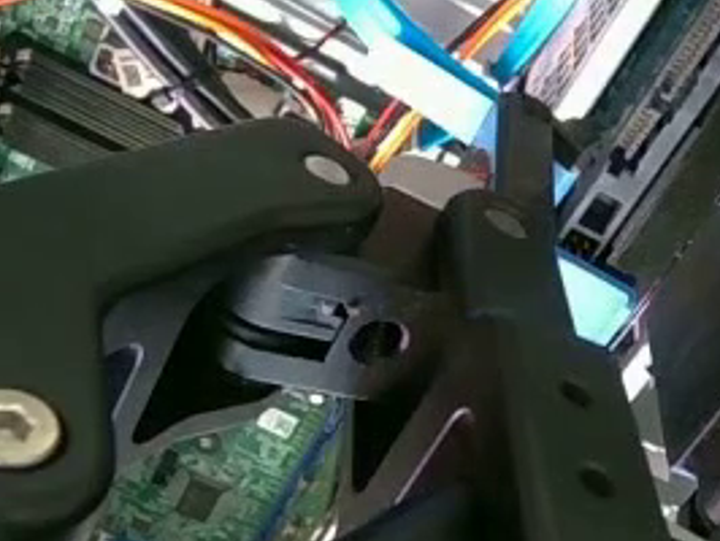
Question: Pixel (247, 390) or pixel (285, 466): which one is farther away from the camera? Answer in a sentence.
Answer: Comparing pixel (247, 390) with pixel (285, 466), the object at greater depth is pixel (285, 466).

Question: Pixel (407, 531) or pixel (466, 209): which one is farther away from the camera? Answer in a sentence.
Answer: Comparing pixel (407, 531) with pixel (466, 209), the object at greater depth is pixel (466, 209).

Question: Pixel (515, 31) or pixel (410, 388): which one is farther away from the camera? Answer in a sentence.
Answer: Comparing pixel (515, 31) with pixel (410, 388), the object at greater depth is pixel (515, 31).

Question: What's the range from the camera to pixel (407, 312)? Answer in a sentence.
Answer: Along the camera's viewing axis, pixel (407, 312) is 0.109 metres out.

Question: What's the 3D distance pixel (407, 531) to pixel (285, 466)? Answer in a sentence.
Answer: Taking depth into account, pixel (407, 531) and pixel (285, 466) are 0.350 metres apart.

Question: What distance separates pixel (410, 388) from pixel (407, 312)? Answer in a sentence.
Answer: The distance from pixel (410, 388) to pixel (407, 312) is 0.008 metres.

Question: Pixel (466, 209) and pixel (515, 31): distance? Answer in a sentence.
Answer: Going straight from pixel (466, 209) to pixel (515, 31) covers 0.156 metres.

